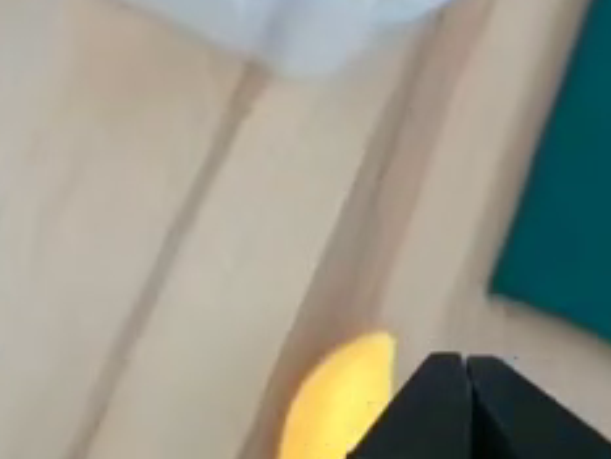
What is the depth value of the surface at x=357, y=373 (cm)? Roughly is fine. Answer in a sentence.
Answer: The range from the camera to the surface at x=357, y=373 is 26 cm.
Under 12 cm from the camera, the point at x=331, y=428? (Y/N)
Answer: N
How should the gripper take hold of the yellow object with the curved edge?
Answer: Close slowly and grip gently.
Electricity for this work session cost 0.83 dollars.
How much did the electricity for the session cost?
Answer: 0.83 dollars
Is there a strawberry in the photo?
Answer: No, there isn't.
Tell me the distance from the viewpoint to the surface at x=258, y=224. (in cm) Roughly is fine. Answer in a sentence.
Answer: The distance from the camera to the surface at x=258, y=224 comes out to 28 cm.
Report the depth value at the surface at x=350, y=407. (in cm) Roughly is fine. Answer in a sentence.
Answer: Along the camera's viewing axis, the surface at x=350, y=407 is 26 cm out.
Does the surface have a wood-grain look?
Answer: Yes, it does.
